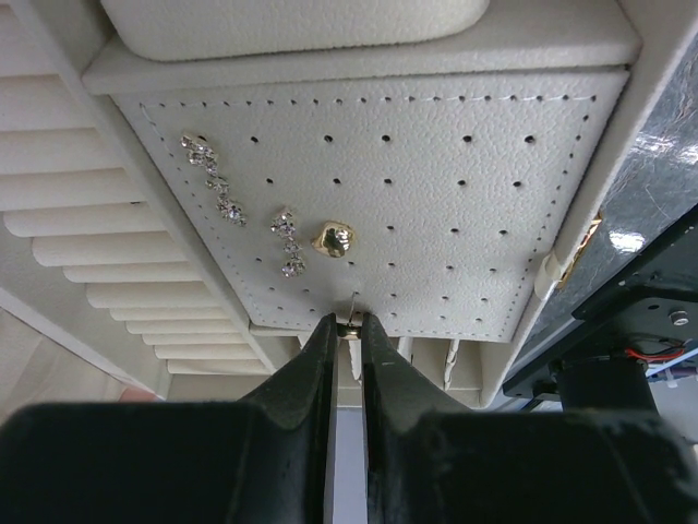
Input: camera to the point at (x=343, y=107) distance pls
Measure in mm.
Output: about 82 millimetres
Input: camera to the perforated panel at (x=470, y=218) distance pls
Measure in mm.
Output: about 104 millimetres
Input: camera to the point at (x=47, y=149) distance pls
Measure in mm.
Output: about 105 millimetres
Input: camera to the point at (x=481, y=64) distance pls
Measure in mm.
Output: about 72 millimetres
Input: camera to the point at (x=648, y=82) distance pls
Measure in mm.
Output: about 67 millimetres
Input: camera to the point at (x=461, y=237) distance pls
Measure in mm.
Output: about 110 millimetres
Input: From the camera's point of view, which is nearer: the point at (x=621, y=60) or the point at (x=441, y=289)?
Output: the point at (x=621, y=60)
